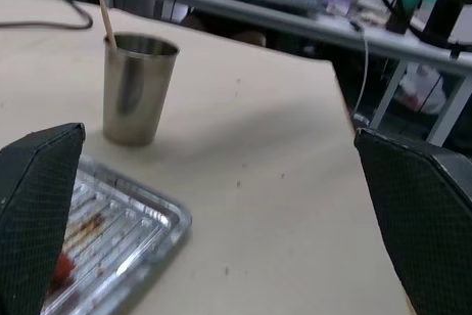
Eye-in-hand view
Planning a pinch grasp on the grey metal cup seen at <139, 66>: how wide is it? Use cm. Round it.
5 cm
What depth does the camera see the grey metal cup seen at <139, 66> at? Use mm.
323 mm
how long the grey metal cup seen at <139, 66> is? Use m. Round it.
0.10 m
